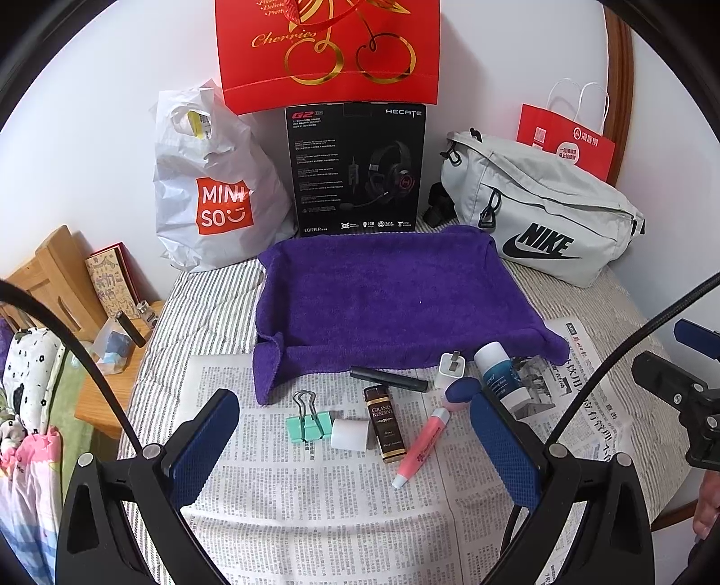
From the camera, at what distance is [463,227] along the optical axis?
16.44 inches

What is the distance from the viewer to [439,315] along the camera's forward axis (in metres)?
0.34

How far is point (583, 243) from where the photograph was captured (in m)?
0.32

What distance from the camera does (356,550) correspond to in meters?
0.17

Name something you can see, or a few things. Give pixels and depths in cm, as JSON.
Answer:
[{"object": "purple towel", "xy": [395, 297], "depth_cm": 36.2}]

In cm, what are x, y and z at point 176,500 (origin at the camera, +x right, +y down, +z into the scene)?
(-5.0, 5.2, 5.1)

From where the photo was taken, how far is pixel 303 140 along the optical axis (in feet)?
1.13

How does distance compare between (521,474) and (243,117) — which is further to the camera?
(243,117)

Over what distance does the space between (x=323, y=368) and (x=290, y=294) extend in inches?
5.05

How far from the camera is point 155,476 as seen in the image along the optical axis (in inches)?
1.96

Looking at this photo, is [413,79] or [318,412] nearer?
[318,412]

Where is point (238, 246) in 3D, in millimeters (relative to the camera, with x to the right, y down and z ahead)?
(-183, -103, 394)

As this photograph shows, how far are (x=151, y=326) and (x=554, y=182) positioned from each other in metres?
0.89

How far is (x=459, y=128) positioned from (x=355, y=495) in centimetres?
59.4

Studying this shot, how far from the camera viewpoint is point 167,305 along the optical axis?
37.0 centimetres

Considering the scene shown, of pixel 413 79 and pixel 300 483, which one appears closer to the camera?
pixel 300 483

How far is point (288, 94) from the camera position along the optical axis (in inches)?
11.23

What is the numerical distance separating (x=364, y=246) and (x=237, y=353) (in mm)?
239
